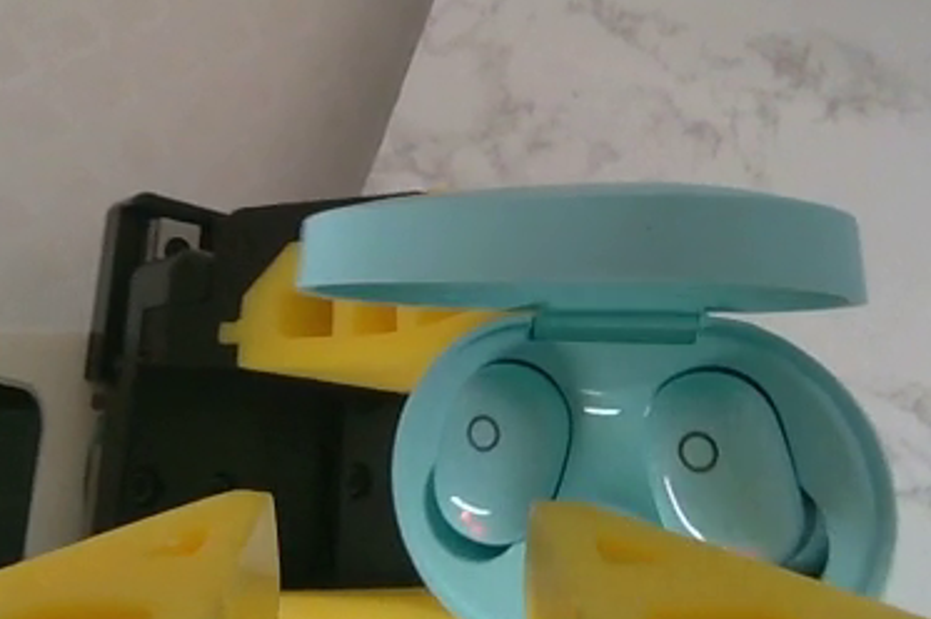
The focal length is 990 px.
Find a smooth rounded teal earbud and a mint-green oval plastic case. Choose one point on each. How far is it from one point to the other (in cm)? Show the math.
Smooth rounded teal earbud: at (505, 438), depth ≈ 11.6 cm
Mint-green oval plastic case: at (615, 280), depth ≈ 8.4 cm
Offset across the image ≈ 2.3 cm
Depth offset = 11.6 - 8.4 = 3.2 cm
Straight-line distance = √(offset across the image² + depth offset²) = √(2.3² + 3.2²) = 3.9 cm
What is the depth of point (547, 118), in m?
0.609
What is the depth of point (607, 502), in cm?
11.2
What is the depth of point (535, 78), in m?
0.628
